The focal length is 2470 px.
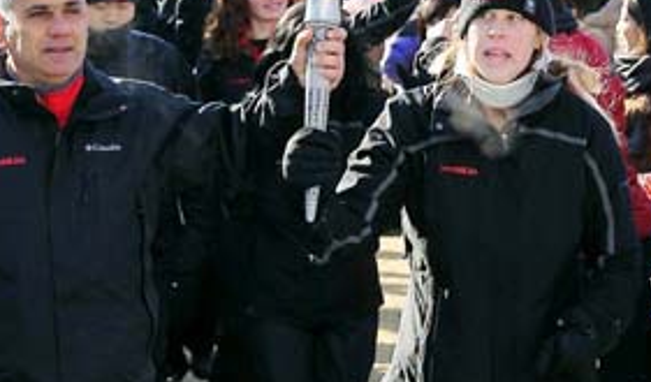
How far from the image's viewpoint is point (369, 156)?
645 centimetres

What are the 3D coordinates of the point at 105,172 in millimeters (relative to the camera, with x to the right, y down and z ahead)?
(-540, -45, 6051)

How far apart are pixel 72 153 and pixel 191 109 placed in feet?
1.28

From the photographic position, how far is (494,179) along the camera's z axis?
6.37 m

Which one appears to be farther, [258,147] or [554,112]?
[258,147]

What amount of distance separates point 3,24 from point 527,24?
1368 millimetres

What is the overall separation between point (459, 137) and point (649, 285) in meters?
2.90

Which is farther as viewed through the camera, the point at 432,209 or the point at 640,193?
the point at 640,193

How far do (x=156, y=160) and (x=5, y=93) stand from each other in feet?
1.34

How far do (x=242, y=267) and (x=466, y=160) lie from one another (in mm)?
2297

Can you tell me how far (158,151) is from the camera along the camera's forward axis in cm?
616

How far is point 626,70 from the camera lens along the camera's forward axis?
948cm

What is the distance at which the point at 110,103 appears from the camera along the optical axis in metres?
6.11

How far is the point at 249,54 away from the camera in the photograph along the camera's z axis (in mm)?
9542

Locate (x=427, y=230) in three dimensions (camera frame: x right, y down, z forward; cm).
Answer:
(27, 10, 646)

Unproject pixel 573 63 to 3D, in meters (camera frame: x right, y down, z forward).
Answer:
(0.67, -0.35, 6.73)

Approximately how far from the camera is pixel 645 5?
9.38 meters

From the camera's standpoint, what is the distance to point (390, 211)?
6.47 meters

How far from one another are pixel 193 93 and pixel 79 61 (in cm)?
348

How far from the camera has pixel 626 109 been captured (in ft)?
30.8

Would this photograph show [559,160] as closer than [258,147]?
Yes
